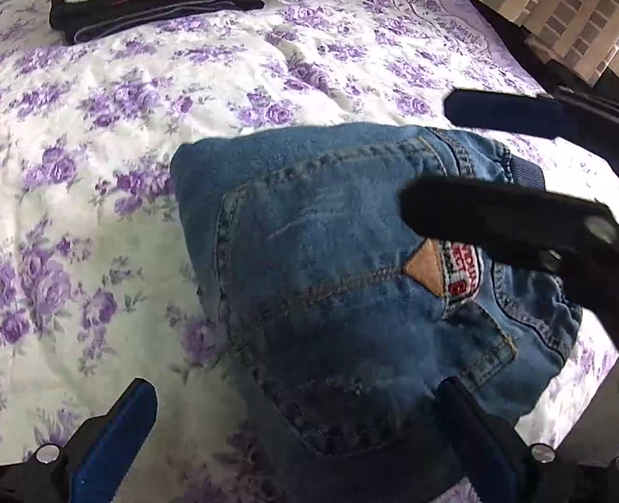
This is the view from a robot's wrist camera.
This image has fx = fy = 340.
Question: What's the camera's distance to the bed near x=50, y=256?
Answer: 149 mm.

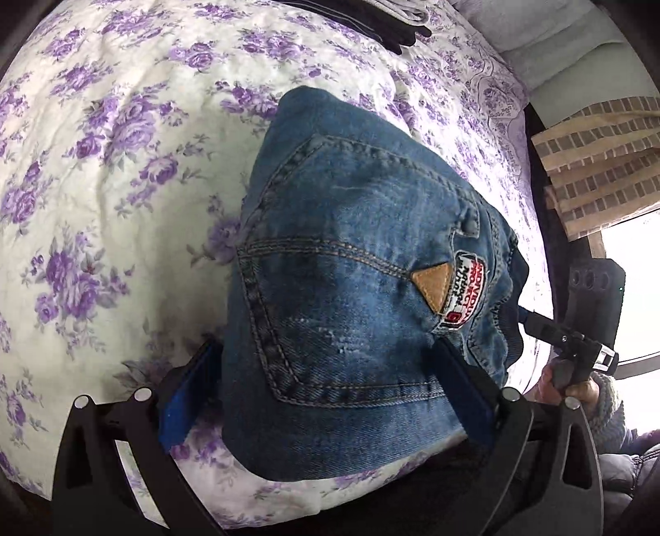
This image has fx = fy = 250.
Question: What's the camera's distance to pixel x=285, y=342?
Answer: 75 mm.

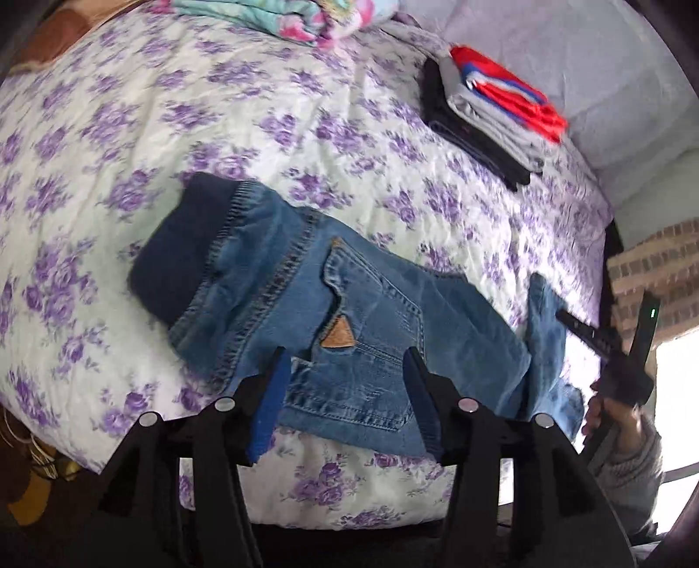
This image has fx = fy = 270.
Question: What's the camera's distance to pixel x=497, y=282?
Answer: 323 mm.

